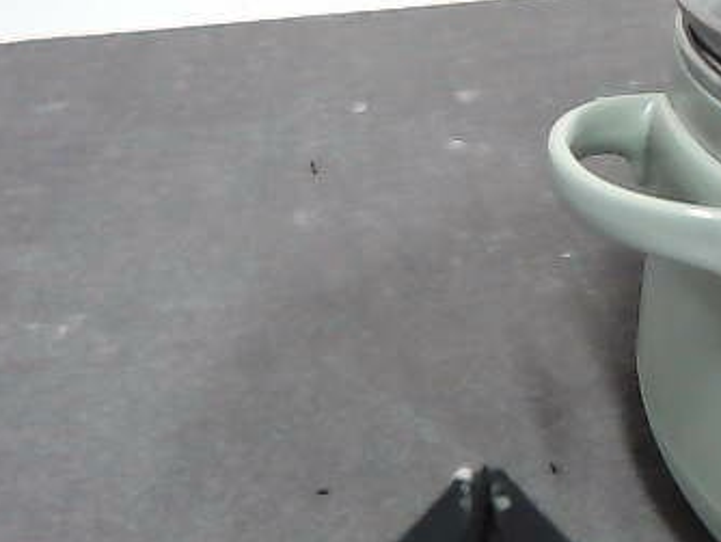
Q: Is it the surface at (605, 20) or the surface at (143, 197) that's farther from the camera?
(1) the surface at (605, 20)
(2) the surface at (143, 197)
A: (1)
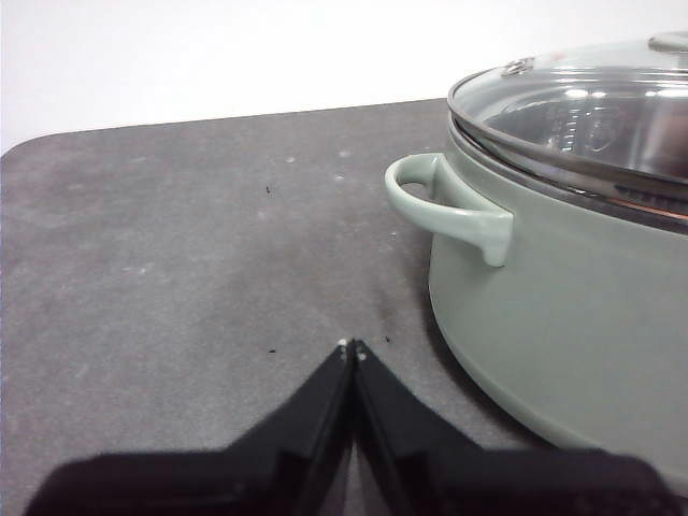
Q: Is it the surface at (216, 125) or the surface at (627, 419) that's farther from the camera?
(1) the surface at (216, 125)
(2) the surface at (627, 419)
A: (1)
